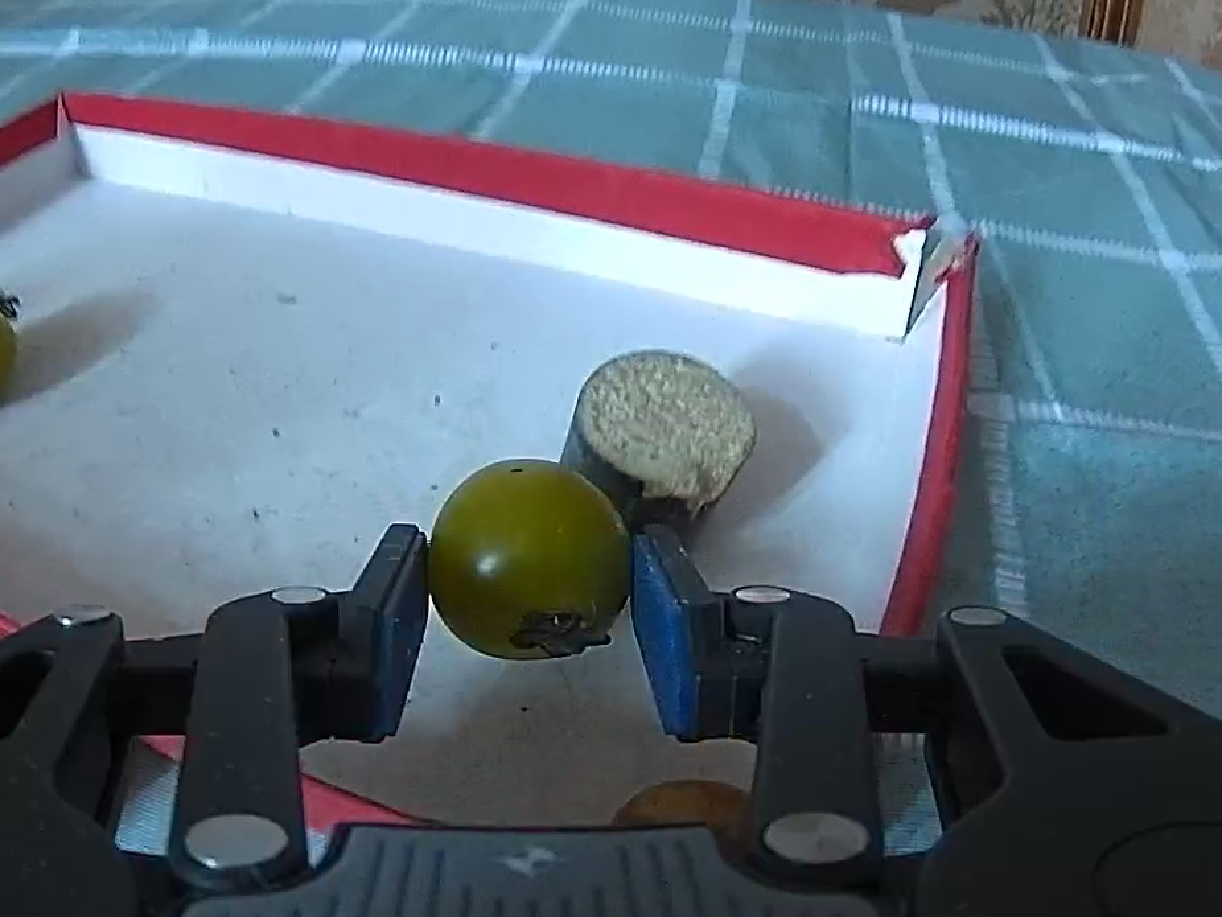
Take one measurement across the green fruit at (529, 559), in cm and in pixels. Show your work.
True size ~ 2.9 cm
Edge pixels: (529, 460), (529, 658)
Size in the image = 658 - 460 = 198 px
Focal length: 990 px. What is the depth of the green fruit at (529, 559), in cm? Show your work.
Depth = focal length * true size / size in the image = 990 * 2.9 / 198 = 14.5 cm
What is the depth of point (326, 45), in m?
0.468
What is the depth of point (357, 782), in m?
0.155
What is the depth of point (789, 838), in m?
0.056
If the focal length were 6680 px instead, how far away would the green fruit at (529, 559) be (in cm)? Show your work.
Depth = focal length * true size / size in the image = 6680 * 2.9 / 198 = 97.8 cm
